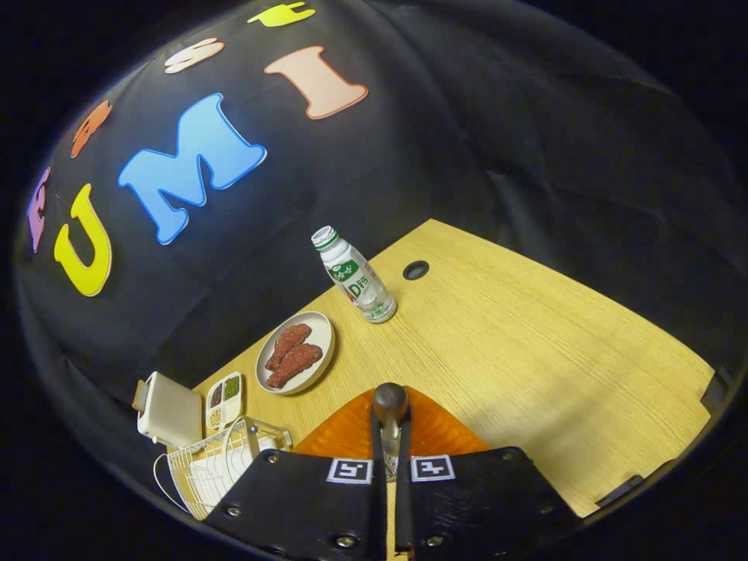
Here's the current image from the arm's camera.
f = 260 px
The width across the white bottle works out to 6.0 cm.
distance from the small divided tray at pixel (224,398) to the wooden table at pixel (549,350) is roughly 62.9 cm
